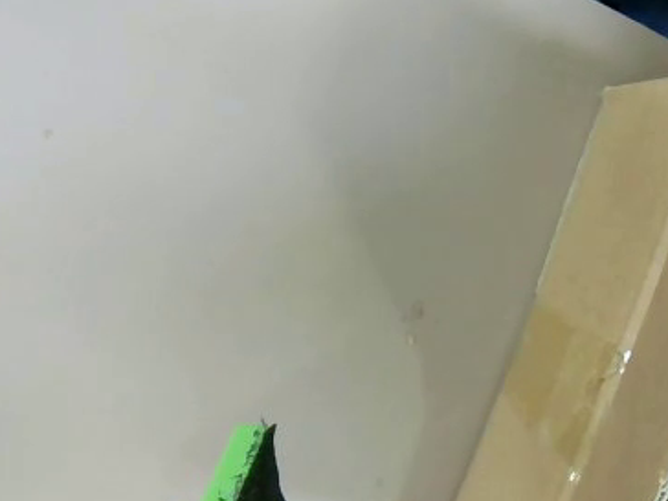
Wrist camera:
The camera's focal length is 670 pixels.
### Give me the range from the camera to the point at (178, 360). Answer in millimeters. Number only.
308

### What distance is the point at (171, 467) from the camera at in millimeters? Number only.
315

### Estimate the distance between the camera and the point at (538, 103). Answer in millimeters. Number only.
301

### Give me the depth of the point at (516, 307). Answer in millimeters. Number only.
315

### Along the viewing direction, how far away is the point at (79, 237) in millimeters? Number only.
297

